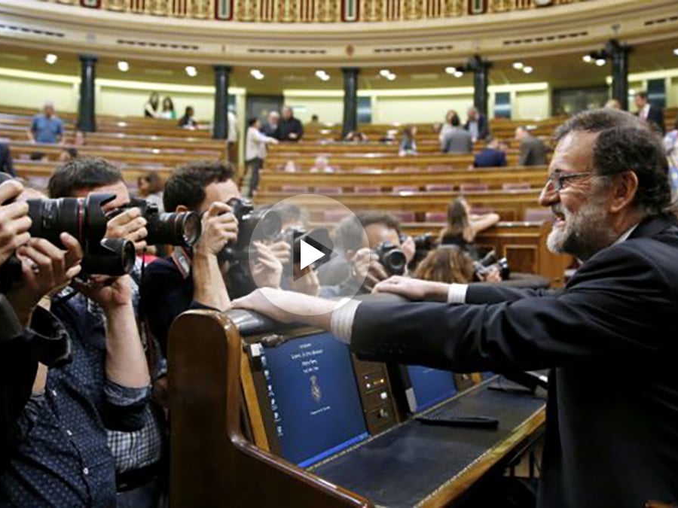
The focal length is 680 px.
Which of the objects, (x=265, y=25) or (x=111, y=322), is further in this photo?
(x=265, y=25)

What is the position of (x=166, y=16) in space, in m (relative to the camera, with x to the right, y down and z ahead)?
(-3.09, -4.25, 11.96)

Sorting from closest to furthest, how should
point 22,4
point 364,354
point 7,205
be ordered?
point 7,205 < point 364,354 < point 22,4

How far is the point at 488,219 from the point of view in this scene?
6190 mm

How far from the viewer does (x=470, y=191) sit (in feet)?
24.2

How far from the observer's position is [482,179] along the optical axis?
25.5 ft

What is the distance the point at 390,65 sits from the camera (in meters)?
12.2

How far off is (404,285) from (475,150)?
29.6ft

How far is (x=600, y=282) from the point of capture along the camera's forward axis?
1285 millimetres

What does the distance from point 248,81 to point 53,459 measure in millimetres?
13805

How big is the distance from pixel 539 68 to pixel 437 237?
304 inches

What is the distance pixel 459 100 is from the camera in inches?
606

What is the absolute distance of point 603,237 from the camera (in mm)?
1490

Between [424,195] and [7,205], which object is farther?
[424,195]

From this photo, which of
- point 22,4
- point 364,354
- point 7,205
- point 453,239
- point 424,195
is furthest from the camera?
point 22,4

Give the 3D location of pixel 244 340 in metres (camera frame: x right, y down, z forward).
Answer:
(-0.19, 0.18, 1.36)

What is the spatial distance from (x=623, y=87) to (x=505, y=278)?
7723 millimetres

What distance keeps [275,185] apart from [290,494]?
727 cm

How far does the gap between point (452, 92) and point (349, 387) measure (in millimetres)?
14453

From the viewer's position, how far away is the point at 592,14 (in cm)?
1074

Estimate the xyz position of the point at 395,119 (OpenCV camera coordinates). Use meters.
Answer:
(1.28, -3.08, 15.53)

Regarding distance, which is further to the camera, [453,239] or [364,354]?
[453,239]

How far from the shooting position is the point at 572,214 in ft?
4.91
